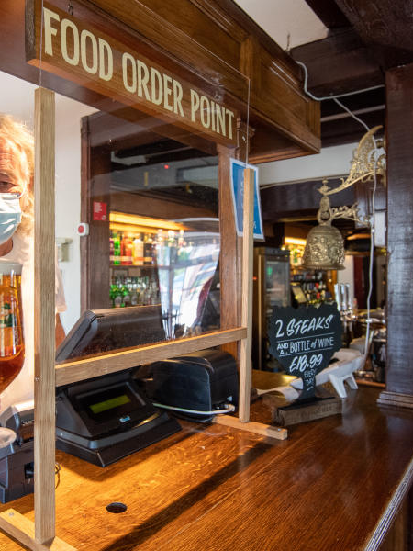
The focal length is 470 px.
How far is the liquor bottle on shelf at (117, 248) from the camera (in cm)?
317.4
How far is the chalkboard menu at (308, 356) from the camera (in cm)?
166.6
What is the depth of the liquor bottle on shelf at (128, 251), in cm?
300.6
